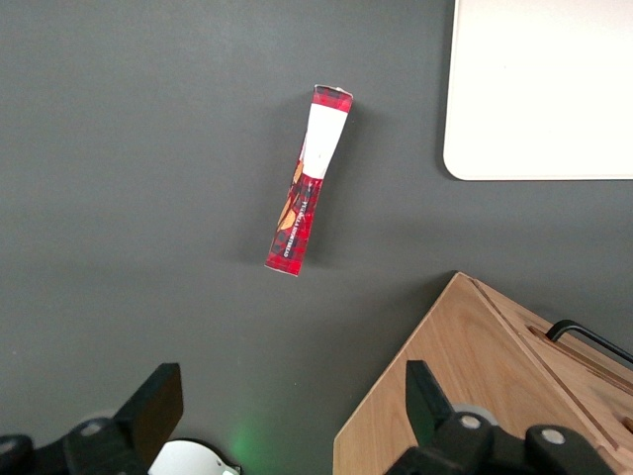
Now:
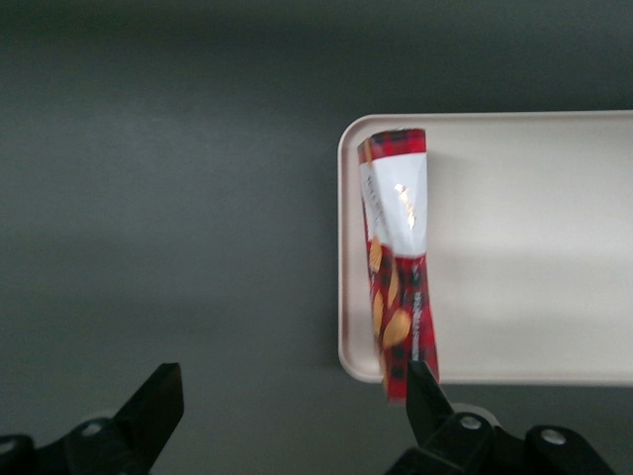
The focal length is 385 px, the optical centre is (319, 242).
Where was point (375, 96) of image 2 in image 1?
out of view
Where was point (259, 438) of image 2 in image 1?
[371, 234]
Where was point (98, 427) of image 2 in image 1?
on the gripper
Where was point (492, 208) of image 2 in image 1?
[583, 27]
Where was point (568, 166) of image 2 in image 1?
out of view
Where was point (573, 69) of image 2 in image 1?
out of view
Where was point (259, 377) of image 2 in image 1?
[374, 182]
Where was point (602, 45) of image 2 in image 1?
out of view
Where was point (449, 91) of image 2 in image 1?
out of view
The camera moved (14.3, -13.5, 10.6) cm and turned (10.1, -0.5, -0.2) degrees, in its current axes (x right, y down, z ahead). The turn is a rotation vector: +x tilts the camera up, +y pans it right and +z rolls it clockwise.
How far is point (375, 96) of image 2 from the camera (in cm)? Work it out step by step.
Same point in image 1: out of view, so can't triangulate
Estimated depth ≈ 36.8 cm
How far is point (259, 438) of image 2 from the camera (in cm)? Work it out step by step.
Same point in image 1: (371, 234)
Lens distortion: small
Without the rotation = (371, 234) rotated by (-10.1, 0.5, 0.2) degrees = (375, 303)
Disparity in y = 303 − 438 = -135 px
Pixels from centre = 303 − 242 = 61 px
Depth = (focal length × move down − pixels from centre × move ahead) / disparity = (385 × (-13.5) − 61 × 10.6) / (-135) = (-5197.5 − 646.6) / (-135) = -5844.1 / (-135) = 43.3 cm
